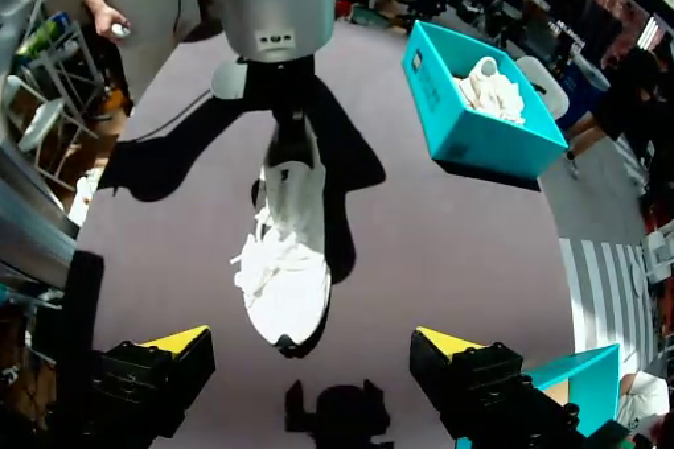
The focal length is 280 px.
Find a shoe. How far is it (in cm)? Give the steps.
Pixel: (282, 279)
Edge pixels: (276, 165), (284, 352)
Apparent size = √((284 - 276)² + (352 - 165)²) = 187 px
Physical size ≈ 22.0 cm
Distance = focal length · physical size / apparent size = 280 · 22.0 / 187 = 32.9 cm
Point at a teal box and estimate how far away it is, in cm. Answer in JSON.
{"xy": [463, 136], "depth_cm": 42.4}
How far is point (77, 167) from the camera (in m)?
1.290
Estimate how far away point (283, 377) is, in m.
0.322
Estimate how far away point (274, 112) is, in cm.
28.1
